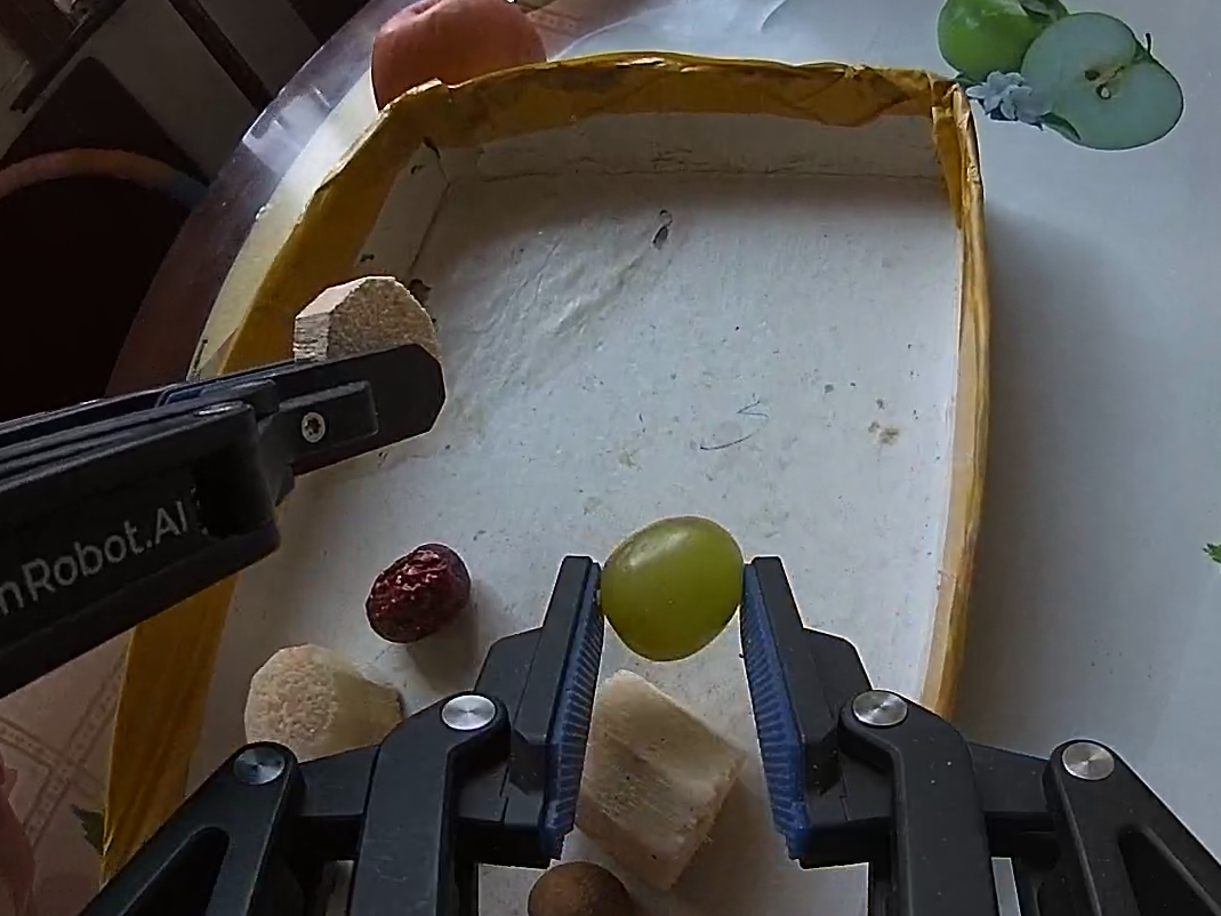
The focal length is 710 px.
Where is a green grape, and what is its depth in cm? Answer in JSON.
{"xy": [669, 597], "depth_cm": 11.5}
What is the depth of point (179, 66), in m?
0.796
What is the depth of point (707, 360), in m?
0.185
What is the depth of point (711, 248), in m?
0.201
